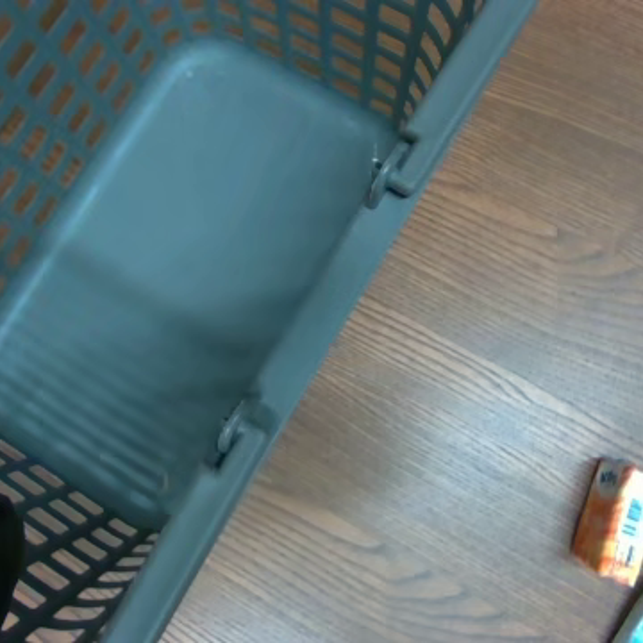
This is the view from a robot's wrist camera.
**Question:** How far ahead of your fingertips is the grey basket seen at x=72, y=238, counting only the way the gripper faces?
a: 37.5 cm
b: 21.8 cm
**Answer:** a

**Question:** Is the grey basket found on the right side of the jaws from the camera's view?
a: Yes
b: No
**Answer:** b

